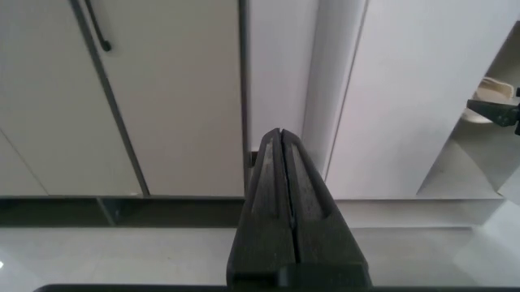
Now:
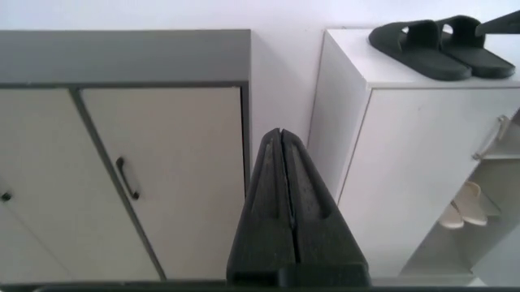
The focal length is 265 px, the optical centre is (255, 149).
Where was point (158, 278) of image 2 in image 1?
[139, 193]
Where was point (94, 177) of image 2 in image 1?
[51, 7]
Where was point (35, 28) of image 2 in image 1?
out of view
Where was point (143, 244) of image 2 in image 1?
[118, 134]
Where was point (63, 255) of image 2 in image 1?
[27, 154]
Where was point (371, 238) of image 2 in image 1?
[386, 130]
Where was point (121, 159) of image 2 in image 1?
out of view
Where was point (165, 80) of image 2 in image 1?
out of view
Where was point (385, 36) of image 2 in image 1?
out of view
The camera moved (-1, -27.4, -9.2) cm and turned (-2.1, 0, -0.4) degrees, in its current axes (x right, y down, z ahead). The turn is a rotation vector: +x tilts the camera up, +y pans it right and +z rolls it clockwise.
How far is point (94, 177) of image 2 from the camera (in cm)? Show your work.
Same point in image 1: (51, 7)
Lens distortion: small
With the camera's turn undone = (51, 7) rotated by (2.1, 0, 0.4) degrees = (48, -7)
Disparity in y = -7 - 177 = -184 px
Pixels from centre = -7 - 149 = -156 px
Depth = (focal length * move down - pixels from centre * move ahead) / disparity = (265 * (-27.4) - (-156) * (-9.2)) / (-184) = (-7261 - 1435.2) / (-184) = -8696.2 / (-184) = 47.3 cm
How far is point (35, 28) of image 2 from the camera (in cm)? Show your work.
Same point in image 1: out of view, so can't triangulate
Estimated depth ~ 54.9 cm
